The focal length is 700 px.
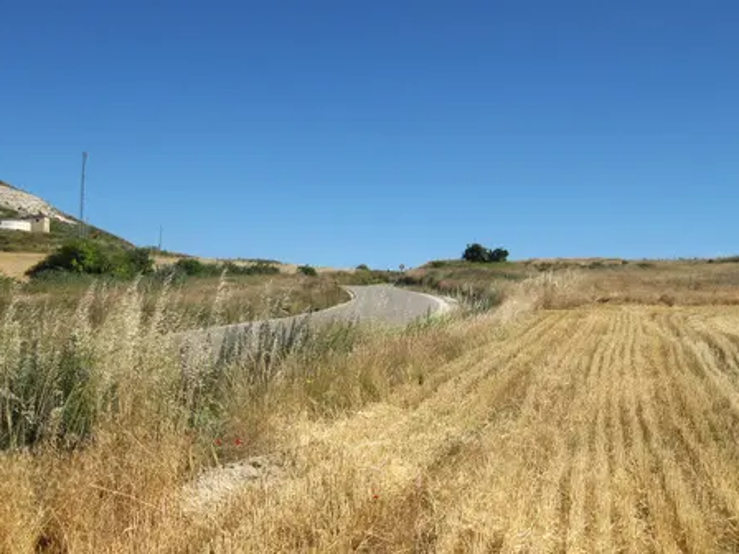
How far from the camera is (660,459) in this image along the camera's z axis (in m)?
7.43

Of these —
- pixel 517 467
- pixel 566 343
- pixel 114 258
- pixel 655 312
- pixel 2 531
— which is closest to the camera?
pixel 2 531

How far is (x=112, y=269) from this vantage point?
4761 centimetres

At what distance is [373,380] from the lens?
1066 cm

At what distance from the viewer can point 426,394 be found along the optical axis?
1066 centimetres

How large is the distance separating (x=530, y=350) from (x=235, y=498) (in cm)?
1308

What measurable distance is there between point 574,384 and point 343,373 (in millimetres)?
4355

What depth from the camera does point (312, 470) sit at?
583 centimetres

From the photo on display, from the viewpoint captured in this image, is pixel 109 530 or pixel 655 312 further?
pixel 655 312

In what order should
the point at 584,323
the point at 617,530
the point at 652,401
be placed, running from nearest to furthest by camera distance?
the point at 617,530, the point at 652,401, the point at 584,323

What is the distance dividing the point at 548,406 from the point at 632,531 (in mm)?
4903

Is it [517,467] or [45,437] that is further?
[517,467]

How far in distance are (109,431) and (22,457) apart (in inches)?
47.0

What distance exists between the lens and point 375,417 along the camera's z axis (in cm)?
888

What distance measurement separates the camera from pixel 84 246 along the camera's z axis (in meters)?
48.6

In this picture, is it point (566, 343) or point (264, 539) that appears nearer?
point (264, 539)

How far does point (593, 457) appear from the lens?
24.3ft

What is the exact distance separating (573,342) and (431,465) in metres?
14.2

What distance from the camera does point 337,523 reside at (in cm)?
486

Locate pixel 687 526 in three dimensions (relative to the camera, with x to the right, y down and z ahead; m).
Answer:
(2.45, 1.93, 5.45)

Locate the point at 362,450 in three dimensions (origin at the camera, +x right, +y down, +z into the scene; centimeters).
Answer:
(-7, 170, 688)

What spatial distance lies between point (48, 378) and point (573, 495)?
15.2ft

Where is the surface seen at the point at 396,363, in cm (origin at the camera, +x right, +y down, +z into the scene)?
(50, 158, 1282)
